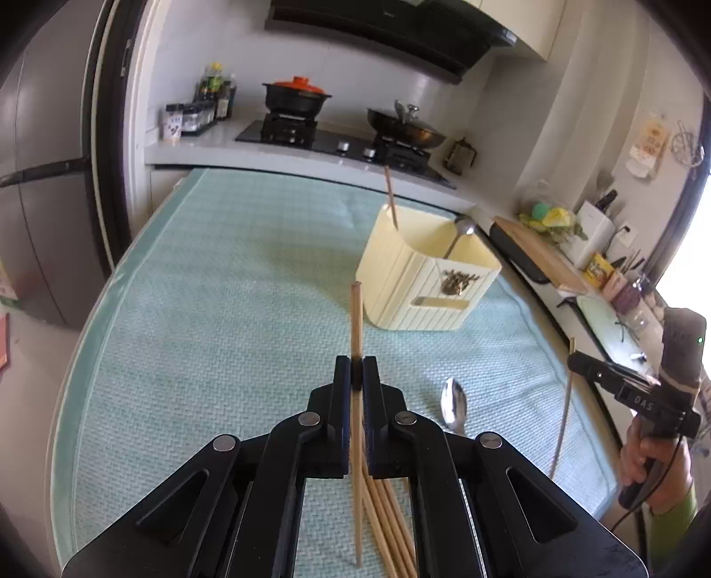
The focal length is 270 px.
Out of the teal mat at 222,289 and the spoon at 454,407, closest to the camera is the spoon.
The spoon at 454,407 and the teal mat at 222,289 are 32 cm apart.
From the look of it, the wooden chopstick at 356,316 is 14 cm from the camera.
